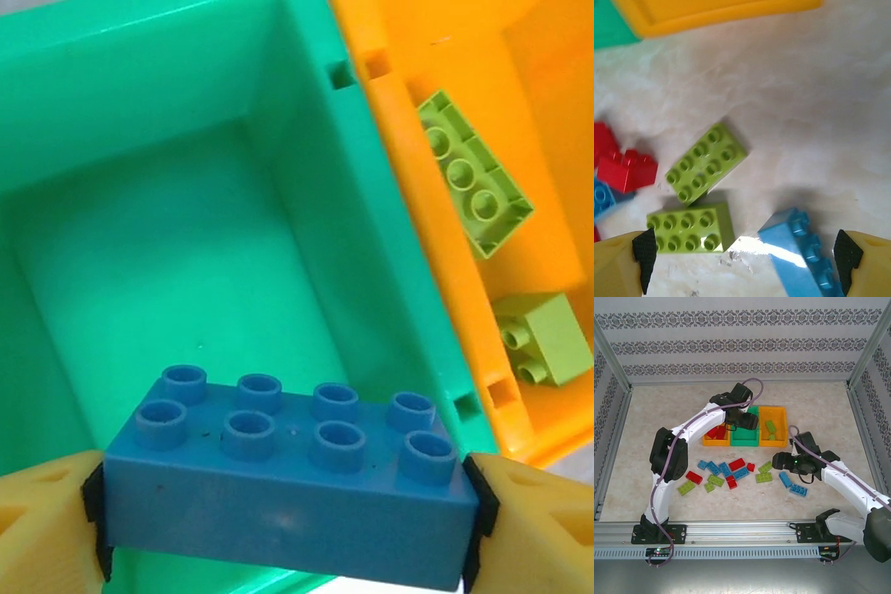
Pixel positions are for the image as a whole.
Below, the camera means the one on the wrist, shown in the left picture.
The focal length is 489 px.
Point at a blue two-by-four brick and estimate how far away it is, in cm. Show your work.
Location: (285, 477)
Endpoints: (107, 449), (477, 499)
Size in pixels = sqrt((477 - 107)^2 + (499 - 449)^2) = 373 px
True size: about 6.1 cm
Distance = focal length * true size / size in pixels = 489 * 6.1 / 373 = 8.0 cm
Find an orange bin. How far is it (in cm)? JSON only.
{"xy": [590, 186], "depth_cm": 20.0}
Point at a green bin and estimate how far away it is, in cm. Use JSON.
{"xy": [142, 285], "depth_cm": 18.4}
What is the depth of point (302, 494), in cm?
7.7
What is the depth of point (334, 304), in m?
0.178
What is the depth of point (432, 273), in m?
0.123
